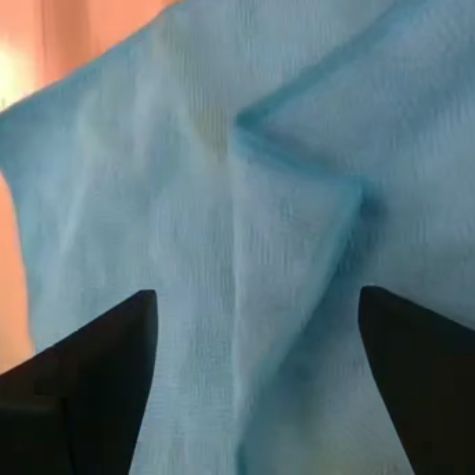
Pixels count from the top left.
- Do you need to move left to be aligned with the blue towel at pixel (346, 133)? (yes/no)
= No
- Tell me the distance between the camera and the blue towel. I need it in meters. Roughly is fine. Number only.
= 0.13
